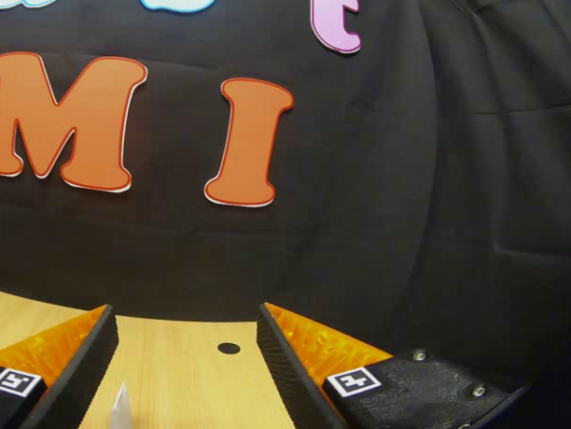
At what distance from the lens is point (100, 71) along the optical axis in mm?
429

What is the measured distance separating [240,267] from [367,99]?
57.4cm

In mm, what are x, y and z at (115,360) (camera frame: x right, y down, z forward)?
(-297, 344, 457)

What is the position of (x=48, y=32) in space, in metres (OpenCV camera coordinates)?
(-0.459, -0.435, 0.361)

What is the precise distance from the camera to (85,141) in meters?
0.455

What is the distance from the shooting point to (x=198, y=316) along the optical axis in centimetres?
69.3

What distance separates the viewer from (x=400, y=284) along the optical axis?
0.901 meters

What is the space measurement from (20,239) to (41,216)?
91 millimetres

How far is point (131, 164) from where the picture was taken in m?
0.509

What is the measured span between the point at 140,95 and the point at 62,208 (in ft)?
1.019

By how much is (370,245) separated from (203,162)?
1.694 feet

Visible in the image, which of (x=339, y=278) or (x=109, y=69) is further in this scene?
(x=339, y=278)

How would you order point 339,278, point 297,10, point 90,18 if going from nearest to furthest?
1. point 90,18
2. point 297,10
3. point 339,278

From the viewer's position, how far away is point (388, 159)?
77.6cm

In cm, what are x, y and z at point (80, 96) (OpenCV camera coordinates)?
(-37.6, -25.4, 42.5)

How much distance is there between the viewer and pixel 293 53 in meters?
0.607

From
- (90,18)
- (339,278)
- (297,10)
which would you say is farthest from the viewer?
(339,278)

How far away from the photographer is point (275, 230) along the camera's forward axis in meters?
0.684

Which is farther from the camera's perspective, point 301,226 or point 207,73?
point 301,226

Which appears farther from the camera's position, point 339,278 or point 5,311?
point 339,278

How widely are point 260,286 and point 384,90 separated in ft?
2.197

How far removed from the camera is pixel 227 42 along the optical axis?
53.5cm

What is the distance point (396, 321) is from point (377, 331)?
79mm
